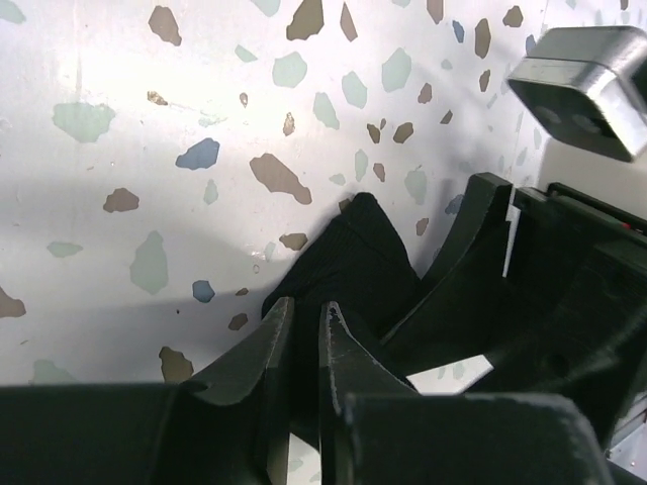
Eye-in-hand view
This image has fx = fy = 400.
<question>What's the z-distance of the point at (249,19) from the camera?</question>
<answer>13.4 cm</answer>
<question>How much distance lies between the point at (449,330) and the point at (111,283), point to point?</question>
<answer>15.1 cm</answer>
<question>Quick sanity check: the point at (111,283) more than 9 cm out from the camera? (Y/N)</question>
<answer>Y</answer>
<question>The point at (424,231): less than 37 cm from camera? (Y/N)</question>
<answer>Y</answer>
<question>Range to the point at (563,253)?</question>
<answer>15.6 cm</answer>
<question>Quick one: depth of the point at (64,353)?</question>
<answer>12.3 cm</answer>
